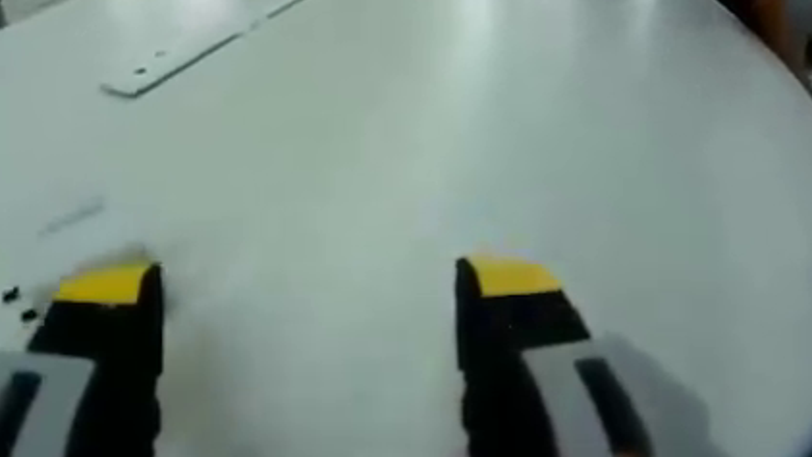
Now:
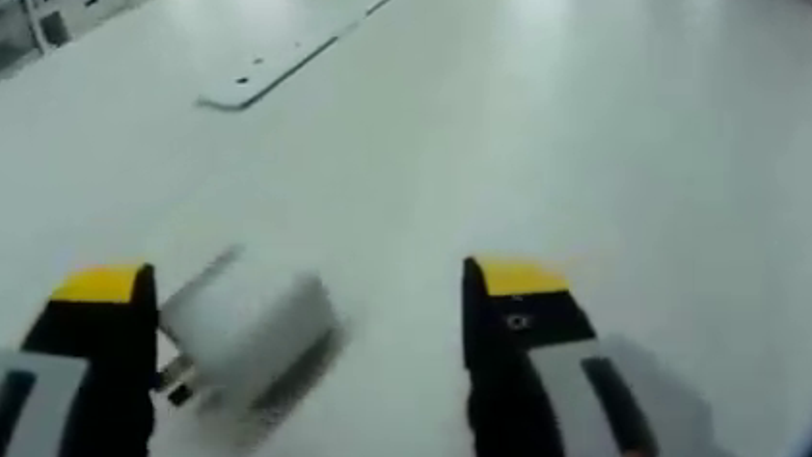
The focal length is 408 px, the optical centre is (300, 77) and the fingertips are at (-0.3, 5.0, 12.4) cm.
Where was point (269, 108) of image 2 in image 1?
[165, 97]
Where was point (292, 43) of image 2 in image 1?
[200, 38]
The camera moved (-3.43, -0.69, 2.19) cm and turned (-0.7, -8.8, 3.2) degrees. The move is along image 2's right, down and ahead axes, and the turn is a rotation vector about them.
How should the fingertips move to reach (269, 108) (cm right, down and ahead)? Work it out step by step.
In image 1: (165, 97)
Lens distortion: too large to triangulate
Depth ≈ 28.1 cm
Right of the camera = (x − centre x) × depth / focal length = (269 − 300) × 28.1 / 408 = -2.1 cm
Down from the camera = (y − centre y) × depth / focal length = (108 − 77) × 28.1 / 408 = 2.1 cm
From the fingertips = (right, down, depth) − fingertips = (-2.1, 2.1, 28.1) − (-0.3, 5.0, 12.4) = (-1.8, -2.9, 15.7) cm
Between the fingers? no
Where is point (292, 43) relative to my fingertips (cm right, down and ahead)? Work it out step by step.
In image 1: (200, 38)
Lens distortion: too large to triangulate
Depth ≈ 37.5 cm
Right of the camera = (x − centre x) × depth / focal length = (292 − 300) × 37.5 / 408 = -0.7 cm
Down from the camera = (y − centre y) × depth / focal length = (43 − 77) × 37.5 / 408 = -3.1 cm
From the fingertips = (right, down, depth) − fingertips = (-0.7, -3.1, 37.5) − (-0.3, 5.0, 12.4) = (-0.4, -8.1, 25.1) cm
Between the fingers? no
